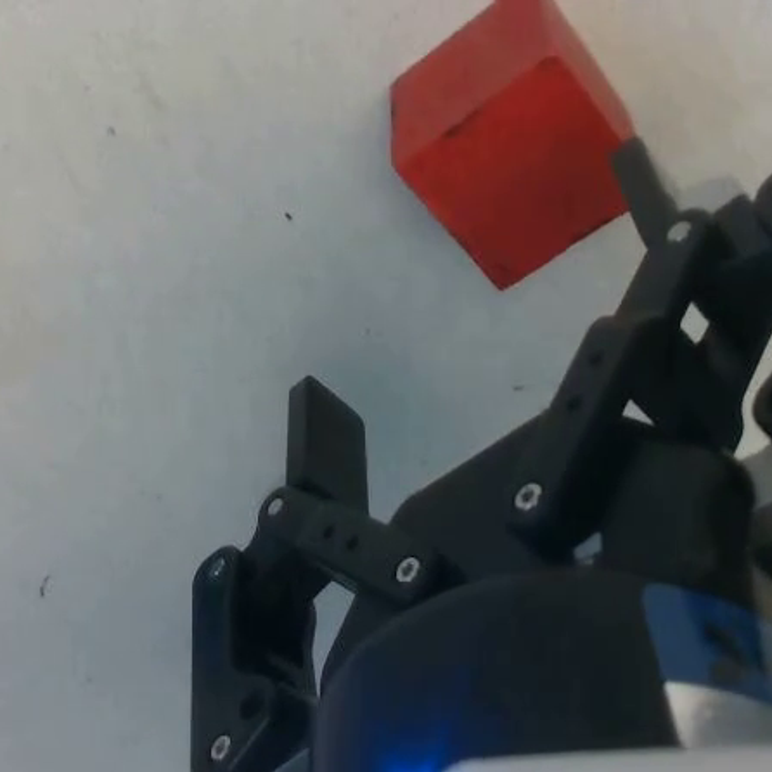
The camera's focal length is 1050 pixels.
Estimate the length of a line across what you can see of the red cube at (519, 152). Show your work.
Physical size ~ 6.5 cm
Edge pixels: (446, 42), (578, 239)
Size in pixels = sqrt((578 - 446)**2 + (239 - 42)**2) = 237 px
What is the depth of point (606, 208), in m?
0.270
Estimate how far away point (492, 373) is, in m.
0.371
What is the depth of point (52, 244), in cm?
34.1
